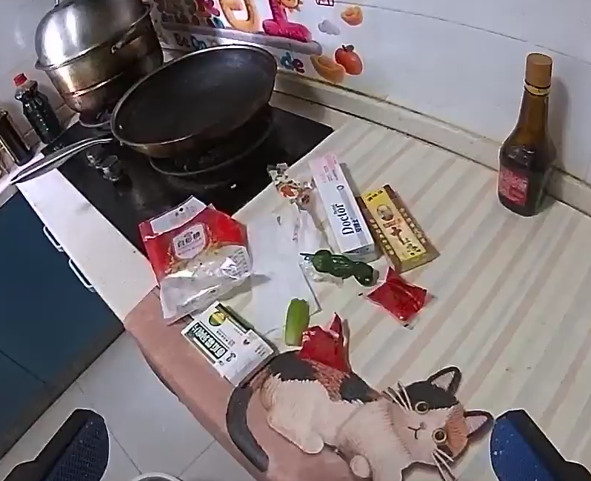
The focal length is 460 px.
Operator: What's the z-distance of the frying pan @ (x=192, y=97) from the camera? No need to be exact.
Robot: 88 cm
Operator: please estimate depth for the striped counter mat @ (x=511, y=298)
No need to be exact.
Robot: 55 cm
Operator: distance from the yellow box @ (x=395, y=227) to point (x=526, y=346)? No need to be exact.
Robot: 25 cm
Operator: Under 30 cm from the camera, the torn red wrapper @ (x=324, y=346)?
Robot: no
Operator: is the white toothpaste box @ (x=346, y=217) closer than 51 cm to the camera
Robot: no
